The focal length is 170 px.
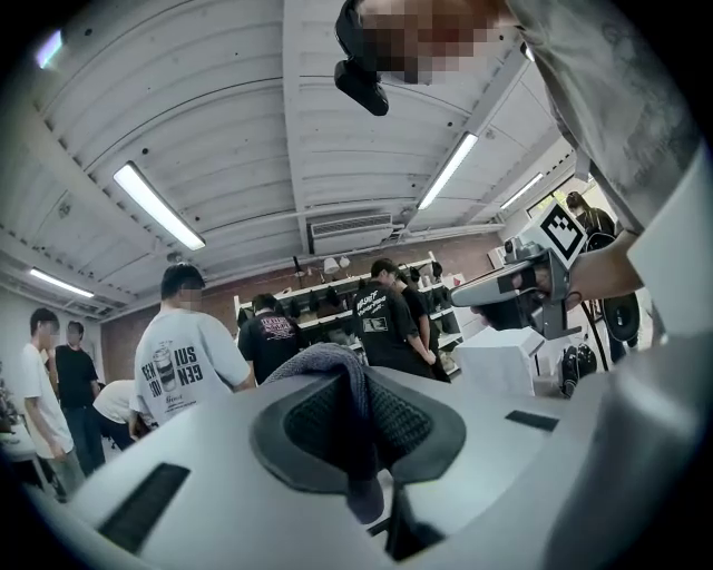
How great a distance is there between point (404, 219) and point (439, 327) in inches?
81.90

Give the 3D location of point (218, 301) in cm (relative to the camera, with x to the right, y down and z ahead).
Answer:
(-230.5, 27.6, 243.0)

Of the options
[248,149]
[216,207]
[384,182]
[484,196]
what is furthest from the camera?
[484,196]

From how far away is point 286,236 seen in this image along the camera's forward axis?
2.580 m

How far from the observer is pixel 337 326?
205.1 cm

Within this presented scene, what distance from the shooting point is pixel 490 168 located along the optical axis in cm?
211.7

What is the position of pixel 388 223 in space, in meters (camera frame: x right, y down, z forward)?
(0.561, -1.002, 2.593)

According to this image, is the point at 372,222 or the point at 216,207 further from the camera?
the point at 372,222

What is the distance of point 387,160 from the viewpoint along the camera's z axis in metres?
1.744

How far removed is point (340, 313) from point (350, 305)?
0.637ft

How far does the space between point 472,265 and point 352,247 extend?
3074 millimetres

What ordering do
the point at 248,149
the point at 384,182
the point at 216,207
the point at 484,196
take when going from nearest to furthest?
the point at 248,149
the point at 216,207
the point at 384,182
the point at 484,196

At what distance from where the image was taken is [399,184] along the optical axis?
219.6cm

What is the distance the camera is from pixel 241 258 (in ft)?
8.792

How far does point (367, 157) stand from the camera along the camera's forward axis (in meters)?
1.641

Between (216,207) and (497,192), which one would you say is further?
(497,192)

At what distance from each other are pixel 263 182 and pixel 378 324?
1849 millimetres

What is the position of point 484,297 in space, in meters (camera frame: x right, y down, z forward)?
(0.158, 0.015, 0.173)

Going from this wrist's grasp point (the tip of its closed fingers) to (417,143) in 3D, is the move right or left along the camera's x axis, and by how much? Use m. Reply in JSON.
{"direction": "right", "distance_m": 0.738}

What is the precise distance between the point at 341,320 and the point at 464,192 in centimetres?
331.8

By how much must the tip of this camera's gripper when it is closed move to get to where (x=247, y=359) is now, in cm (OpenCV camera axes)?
(-81.5, 51.5, 99.4)

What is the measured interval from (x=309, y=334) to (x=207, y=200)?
1.975 meters

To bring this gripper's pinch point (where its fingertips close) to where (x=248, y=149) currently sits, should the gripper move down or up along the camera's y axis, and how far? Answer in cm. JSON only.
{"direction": "up", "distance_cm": 127.8}

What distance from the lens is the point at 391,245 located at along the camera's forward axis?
3.251 m

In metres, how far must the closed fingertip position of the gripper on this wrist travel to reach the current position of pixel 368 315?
1.241

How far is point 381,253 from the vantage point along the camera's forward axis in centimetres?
326.4

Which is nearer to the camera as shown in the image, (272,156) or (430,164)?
(272,156)
